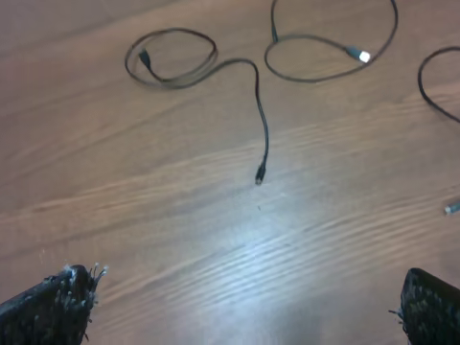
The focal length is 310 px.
Q: Is the small plug @ (262, 176) left or right of the robot hand?
1. left 2. right
A: 2. right
Q: Forward gap along the gripper's axis between gripper tips and the small plug @ (262, 176)?
1. 55.9 cm 2. 26.4 cm 3. 38.4 cm
A: 3. 38.4 cm
